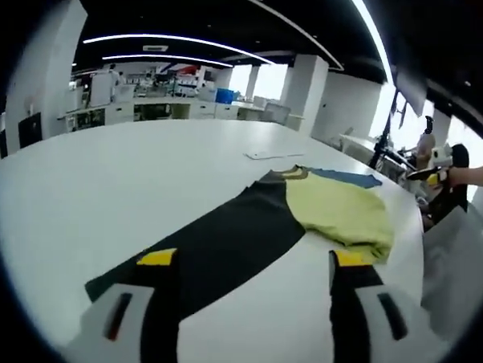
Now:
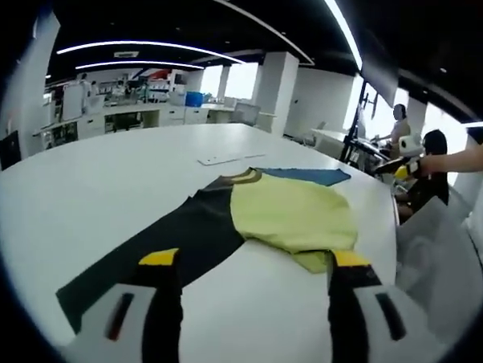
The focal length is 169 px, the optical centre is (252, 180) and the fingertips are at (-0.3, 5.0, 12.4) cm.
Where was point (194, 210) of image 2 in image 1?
[252, 200]
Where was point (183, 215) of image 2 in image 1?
[240, 205]
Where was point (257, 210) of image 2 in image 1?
[311, 205]
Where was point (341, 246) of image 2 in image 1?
[383, 242]
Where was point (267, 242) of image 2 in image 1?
[325, 233]
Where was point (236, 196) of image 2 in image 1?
[290, 190]
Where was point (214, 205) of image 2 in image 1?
[272, 197]
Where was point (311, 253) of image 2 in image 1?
[361, 246]
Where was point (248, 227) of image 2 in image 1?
[309, 219]
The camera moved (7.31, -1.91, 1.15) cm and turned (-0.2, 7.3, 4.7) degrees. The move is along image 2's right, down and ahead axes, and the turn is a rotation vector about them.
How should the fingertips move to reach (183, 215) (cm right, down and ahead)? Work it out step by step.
In image 1: (240, 205)
Lens distortion: too large to triangulate
Depth ≈ 28.6 cm
Right of the camera ≈ -12.6 cm
Down from the camera ≈ 6.3 cm
Offset = (right, down, depth) − fingertips = (-12.6, 6.3, 28.6) − (-0.3, 5.0, 12.4) = (-12.3, 1.3, 16.2) cm
Would the fingertips close on that exact spot? no
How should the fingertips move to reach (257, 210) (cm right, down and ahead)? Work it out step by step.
In image 1: (311, 205)
Lens distortion: too large to triangulate
Depth ≈ 34.0 cm
Right of the camera = (x − centre x) × depth / focal length = (257 − 252) × 34.0 / 169 = 1.0 cm
Down from the camera = (y − centre y) × depth / focal length = (210 − 180) × 34.0 / 169 = 6.0 cm
Offset = (right, down, depth) − fingertips = (1.0, 6.0, 34.0) − (-0.3, 5.0, 12.4) = (1.3, 1.0, 21.6) cm
Would the fingertips close on that exact spot? no
